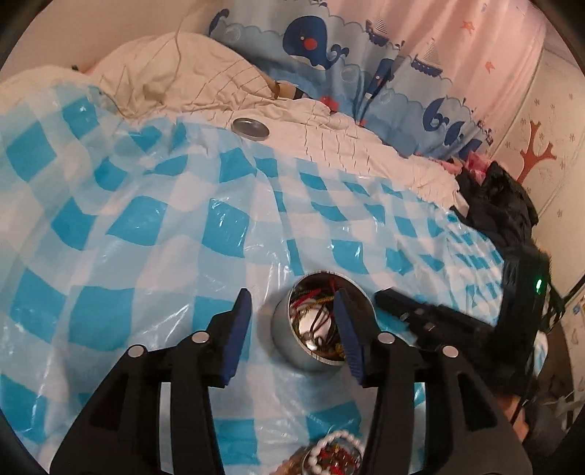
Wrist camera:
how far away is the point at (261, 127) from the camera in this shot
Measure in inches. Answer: 21.7 inches, roughly.
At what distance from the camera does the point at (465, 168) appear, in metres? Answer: It's roughly 1.015 metres from the lens.
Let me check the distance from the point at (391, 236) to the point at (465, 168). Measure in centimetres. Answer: ~114.3 centimetres
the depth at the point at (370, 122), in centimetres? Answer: The camera is 87.0 centimetres from the point at (370, 122).
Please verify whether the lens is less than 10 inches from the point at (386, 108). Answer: No
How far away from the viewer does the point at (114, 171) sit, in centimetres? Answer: Approximately 25.0 centimetres.
